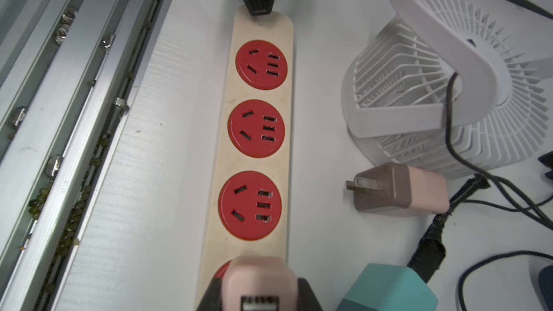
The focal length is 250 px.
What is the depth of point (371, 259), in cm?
17.9
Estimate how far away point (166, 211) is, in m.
0.158
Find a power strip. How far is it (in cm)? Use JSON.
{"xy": [247, 216], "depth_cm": 13.9}
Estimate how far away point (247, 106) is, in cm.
16.0
